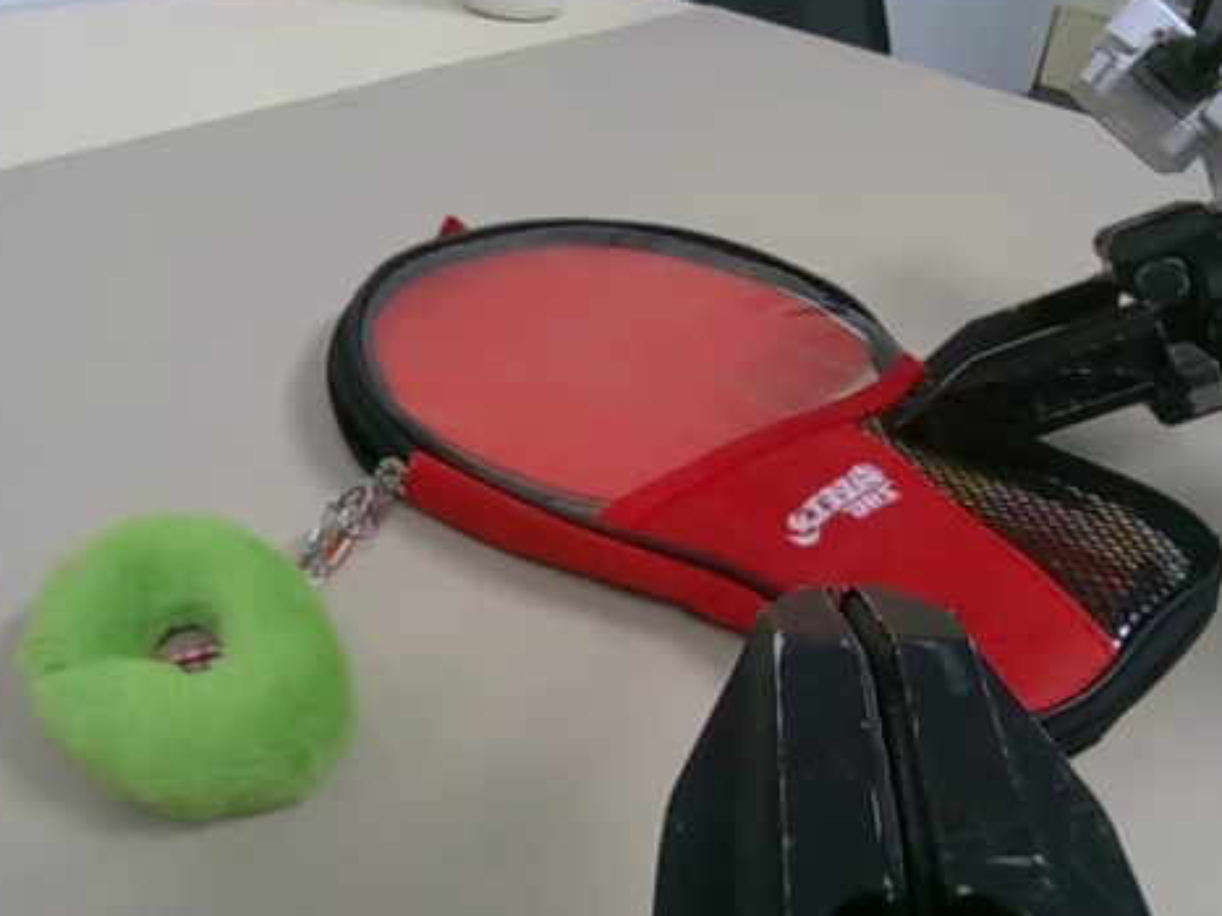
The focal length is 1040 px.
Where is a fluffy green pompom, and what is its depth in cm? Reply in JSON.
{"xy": [228, 739], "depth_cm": 18.8}
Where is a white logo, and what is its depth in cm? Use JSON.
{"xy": [864, 488], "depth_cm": 29.9}
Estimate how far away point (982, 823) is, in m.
0.063
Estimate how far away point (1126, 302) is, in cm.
30.8
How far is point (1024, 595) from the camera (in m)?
0.270
